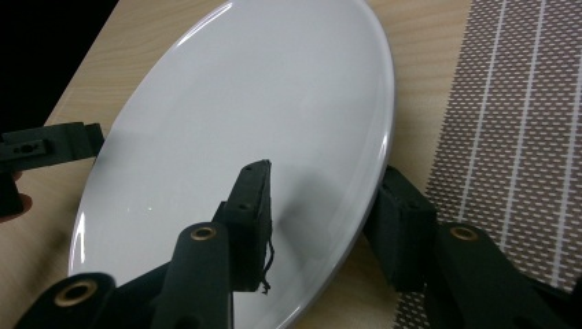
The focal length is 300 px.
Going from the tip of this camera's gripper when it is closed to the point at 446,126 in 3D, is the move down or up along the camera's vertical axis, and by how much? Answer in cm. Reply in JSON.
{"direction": "up", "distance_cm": 2.3}

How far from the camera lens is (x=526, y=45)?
4.43 inches

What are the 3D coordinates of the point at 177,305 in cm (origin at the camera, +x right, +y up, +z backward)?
(-1.9, -2.4, -5.1)

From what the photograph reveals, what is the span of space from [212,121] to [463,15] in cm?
14.5

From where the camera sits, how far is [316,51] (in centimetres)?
14.8

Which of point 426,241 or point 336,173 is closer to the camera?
point 426,241

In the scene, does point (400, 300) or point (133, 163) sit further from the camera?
point (133, 163)

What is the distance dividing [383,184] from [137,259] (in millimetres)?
145

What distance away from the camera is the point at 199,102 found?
0.202 metres

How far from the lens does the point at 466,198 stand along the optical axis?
0.103m

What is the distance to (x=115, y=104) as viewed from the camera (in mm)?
299

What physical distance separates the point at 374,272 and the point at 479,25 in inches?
4.42

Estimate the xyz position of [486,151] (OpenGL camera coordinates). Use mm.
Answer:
(70, 5, -106)

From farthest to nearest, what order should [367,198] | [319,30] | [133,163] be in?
1. [133,163]
2. [319,30]
3. [367,198]

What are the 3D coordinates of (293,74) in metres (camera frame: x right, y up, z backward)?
(0.002, 0.049, -0.160)

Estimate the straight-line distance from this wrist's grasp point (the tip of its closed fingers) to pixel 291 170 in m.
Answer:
0.018

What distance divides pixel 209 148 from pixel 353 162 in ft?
0.357

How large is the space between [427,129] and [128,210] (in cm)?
17.4

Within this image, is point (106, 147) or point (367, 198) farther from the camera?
point (106, 147)

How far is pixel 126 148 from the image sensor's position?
208 millimetres

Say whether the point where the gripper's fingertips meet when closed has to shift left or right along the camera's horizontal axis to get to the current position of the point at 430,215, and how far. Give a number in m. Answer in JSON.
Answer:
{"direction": "right", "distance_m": 0.024}

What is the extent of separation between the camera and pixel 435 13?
14.0cm

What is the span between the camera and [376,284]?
0.356ft

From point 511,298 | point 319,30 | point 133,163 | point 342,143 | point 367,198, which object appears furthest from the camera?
point 133,163

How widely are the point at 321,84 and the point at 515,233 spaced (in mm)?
91

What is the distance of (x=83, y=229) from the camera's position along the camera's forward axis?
18.6 centimetres

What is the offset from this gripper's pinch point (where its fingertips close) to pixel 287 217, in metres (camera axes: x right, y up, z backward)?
(-0.010, -0.012, -0.001)
